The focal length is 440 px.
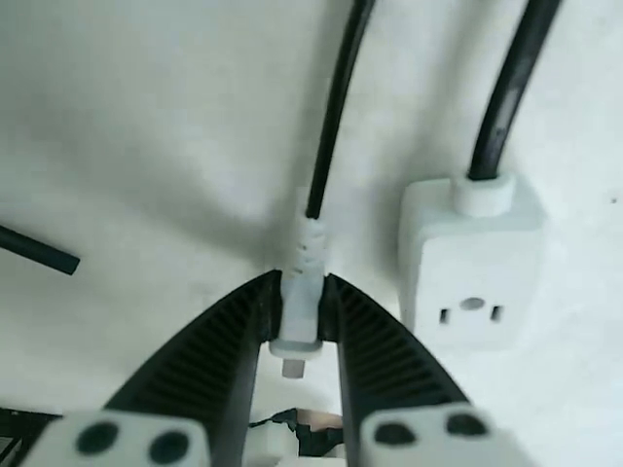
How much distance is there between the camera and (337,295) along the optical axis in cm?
11.8

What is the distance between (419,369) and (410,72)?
0.06 m

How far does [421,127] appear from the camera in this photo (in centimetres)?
9.5

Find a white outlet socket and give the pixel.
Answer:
(472, 264)

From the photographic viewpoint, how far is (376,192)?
0.11 m

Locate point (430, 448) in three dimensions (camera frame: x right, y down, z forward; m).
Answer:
(0.020, 0.036, 0.071)

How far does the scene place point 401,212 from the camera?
11.3cm

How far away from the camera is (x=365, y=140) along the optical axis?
3.87 inches

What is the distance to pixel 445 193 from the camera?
10.2cm

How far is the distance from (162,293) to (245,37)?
9.5 centimetres

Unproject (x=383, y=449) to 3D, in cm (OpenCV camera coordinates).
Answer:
(1.2, 3.6, 7.2)

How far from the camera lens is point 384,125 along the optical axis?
95 mm

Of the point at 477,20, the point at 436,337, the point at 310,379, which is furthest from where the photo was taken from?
the point at 310,379

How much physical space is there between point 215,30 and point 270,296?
6.8 centimetres

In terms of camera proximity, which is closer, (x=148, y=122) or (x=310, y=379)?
(x=148, y=122)

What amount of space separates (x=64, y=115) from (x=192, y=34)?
0.04 metres

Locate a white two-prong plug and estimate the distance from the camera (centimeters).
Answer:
(297, 322), 12.2 centimeters

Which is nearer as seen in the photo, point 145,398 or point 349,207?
point 145,398

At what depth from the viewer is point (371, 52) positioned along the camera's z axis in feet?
0.27
